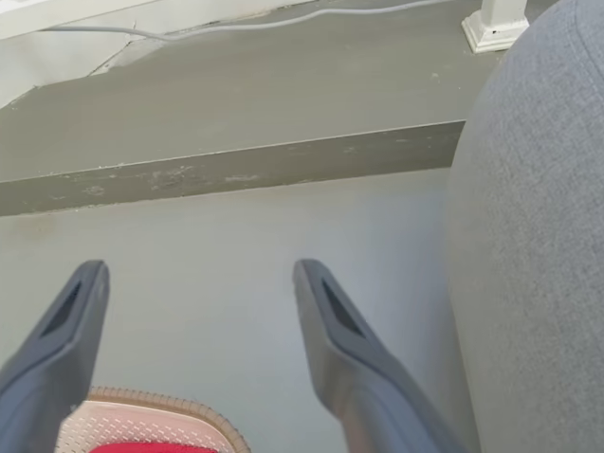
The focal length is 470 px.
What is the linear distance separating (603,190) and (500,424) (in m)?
0.147

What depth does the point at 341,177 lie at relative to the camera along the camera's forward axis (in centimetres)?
64.6

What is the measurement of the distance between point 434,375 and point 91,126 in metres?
0.580

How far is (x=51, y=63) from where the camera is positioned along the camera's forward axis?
30.72 inches

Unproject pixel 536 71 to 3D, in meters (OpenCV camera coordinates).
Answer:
(0.125, -0.085, 0.289)

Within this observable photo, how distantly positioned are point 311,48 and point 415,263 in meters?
0.367

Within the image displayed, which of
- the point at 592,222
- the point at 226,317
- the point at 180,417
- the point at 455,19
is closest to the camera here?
the point at 592,222

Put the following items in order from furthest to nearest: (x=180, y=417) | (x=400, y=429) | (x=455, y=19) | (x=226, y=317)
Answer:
1. (x=455, y=19)
2. (x=226, y=317)
3. (x=180, y=417)
4. (x=400, y=429)

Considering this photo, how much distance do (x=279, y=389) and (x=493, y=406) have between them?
22.5 cm

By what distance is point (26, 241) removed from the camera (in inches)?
25.35

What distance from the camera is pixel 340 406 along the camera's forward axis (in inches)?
3.36

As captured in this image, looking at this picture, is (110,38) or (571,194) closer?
(571,194)

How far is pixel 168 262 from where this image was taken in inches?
23.29

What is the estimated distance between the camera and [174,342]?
0.521 meters

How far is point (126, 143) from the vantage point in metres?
0.643

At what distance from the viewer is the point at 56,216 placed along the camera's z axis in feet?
2.194

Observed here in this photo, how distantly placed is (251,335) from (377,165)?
0.274 metres

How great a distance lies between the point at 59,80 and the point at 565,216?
0.846 m

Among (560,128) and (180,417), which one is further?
(180,417)

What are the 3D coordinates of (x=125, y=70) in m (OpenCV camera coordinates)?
(-0.304, -0.278, 0.774)

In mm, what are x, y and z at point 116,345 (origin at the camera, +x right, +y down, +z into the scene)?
(-219, 144, 522)

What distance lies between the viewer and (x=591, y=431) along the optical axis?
0.206 metres

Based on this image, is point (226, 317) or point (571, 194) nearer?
point (571, 194)
